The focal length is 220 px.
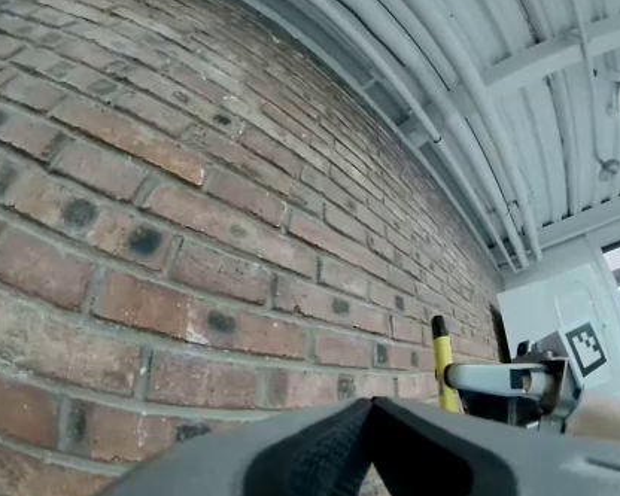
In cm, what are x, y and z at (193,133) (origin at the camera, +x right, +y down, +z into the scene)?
(-17.4, -16.8, 32.2)

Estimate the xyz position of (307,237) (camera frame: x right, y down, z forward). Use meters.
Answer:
(-0.004, -0.017, 0.366)

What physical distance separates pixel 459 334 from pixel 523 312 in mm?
653

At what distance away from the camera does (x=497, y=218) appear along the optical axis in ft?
5.056

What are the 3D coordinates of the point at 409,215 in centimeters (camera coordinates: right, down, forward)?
(30.8, -11.4, 67.5)

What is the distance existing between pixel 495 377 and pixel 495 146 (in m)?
1.267

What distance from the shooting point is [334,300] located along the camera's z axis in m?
0.342

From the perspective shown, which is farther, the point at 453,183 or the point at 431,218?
the point at 453,183

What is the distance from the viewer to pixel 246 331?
24.9 centimetres

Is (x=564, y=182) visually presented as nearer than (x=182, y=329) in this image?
No

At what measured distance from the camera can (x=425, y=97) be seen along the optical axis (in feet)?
3.626

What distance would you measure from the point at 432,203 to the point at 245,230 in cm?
90.6

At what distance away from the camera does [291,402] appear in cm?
23.1

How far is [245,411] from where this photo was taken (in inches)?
7.97

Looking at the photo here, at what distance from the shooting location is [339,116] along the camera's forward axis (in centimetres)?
65.3

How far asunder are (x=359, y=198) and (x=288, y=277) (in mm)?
295

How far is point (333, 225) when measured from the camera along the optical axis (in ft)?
1.373

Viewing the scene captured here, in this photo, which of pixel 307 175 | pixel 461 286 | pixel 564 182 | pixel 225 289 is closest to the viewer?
pixel 225 289

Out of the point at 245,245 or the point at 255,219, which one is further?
the point at 255,219

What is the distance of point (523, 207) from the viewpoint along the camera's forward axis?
43.17 inches

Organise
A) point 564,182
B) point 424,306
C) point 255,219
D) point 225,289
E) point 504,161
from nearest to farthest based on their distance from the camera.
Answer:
point 225,289
point 255,219
point 424,306
point 504,161
point 564,182

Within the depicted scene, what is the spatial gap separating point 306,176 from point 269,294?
0.245 meters

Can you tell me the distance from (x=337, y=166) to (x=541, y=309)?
3.947 ft
